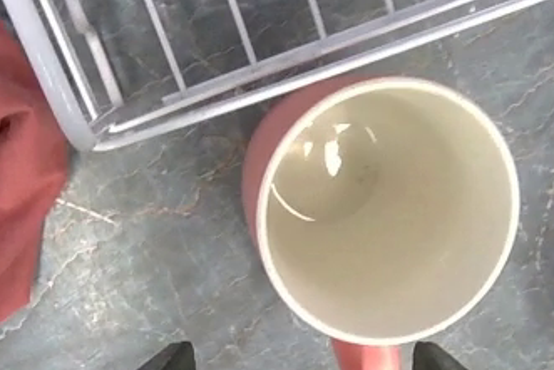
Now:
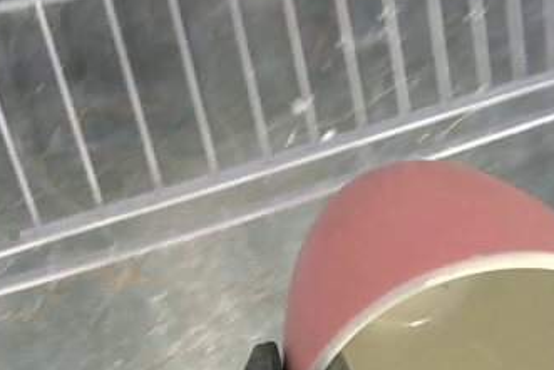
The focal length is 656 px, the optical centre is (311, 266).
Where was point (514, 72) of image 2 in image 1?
out of view
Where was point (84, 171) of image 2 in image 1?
[237, 35]
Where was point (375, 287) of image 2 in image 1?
moved
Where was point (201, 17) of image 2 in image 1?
out of view
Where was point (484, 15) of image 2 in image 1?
out of view
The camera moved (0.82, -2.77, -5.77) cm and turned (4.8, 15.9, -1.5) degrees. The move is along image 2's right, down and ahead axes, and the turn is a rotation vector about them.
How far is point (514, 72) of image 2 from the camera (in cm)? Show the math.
Match in image 1: out of view, so can't triangulate
Estimated depth ≈ 41.0 cm
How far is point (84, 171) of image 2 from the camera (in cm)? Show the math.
Match in image 1: (237, 35)
Lens distortion: small
Without the rotation = (237, 35) rotated by (-4.8, -15.9, 1.5) degrees = (52, 77)
Shift in y = 77 − 171 = -94 px
Pixels from centre = 77 − 266 = -189 px
Depth = (focal length × move down − pixels from centre × move ahead) ÷ shift = (656 × (-2.77) − (-189) × (-5.77)) ÷ (-94) = (-1817.12 − 1090.53) ÷ (-94) = -2907.65 ÷ (-94) = 30.9 cm
